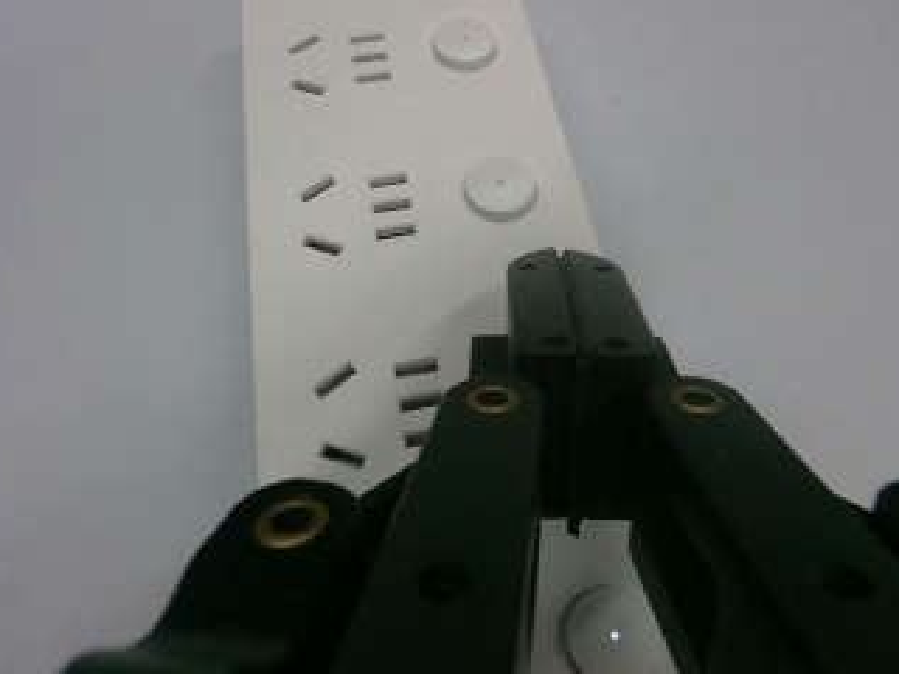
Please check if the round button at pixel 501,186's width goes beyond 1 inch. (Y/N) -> N
